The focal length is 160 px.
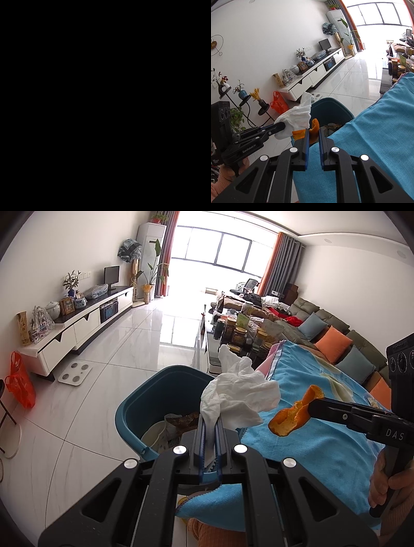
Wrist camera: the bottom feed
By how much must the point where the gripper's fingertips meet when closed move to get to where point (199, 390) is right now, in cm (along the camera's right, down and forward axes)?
(-2.1, -0.7, 20.3)

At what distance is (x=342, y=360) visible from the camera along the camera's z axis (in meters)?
1.297

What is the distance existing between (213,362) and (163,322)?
1.642 m

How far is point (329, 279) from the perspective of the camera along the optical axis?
1.840 m

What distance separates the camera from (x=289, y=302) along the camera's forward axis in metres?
2.919

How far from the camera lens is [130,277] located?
2306 millimetres

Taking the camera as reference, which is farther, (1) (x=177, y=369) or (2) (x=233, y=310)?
(2) (x=233, y=310)

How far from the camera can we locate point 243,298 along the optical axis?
108.82 inches

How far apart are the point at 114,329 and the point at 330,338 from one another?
275.8 centimetres

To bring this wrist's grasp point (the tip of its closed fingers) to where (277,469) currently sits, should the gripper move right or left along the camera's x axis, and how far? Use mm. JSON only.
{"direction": "right", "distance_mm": 35}

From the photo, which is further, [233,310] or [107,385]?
[233,310]

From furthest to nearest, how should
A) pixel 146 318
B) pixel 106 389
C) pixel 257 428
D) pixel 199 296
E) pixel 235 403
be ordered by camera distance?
pixel 199 296 > pixel 146 318 > pixel 106 389 > pixel 257 428 > pixel 235 403

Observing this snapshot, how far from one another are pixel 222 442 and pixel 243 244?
210.73 inches

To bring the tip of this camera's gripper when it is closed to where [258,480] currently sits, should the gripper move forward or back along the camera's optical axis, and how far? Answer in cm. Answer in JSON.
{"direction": "back", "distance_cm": 7.5}

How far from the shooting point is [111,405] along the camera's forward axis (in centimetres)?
94.2

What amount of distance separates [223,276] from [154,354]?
4.003 metres

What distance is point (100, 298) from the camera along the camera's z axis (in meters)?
1.427

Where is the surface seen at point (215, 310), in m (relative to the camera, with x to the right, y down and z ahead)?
(0.061, -0.705, 1.577)

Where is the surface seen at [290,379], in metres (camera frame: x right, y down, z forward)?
(0.159, 0.005, 0.282)

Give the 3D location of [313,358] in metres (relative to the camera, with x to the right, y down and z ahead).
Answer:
(0.323, -0.059, 0.415)

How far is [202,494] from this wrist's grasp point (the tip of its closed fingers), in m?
0.099

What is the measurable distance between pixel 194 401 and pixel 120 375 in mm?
1097

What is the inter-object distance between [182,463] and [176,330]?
84.95 inches

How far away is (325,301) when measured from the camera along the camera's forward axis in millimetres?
2028

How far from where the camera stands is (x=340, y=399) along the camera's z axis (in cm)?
28.7

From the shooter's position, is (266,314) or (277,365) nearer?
(277,365)

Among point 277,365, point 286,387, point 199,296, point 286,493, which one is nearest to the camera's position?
point 286,493
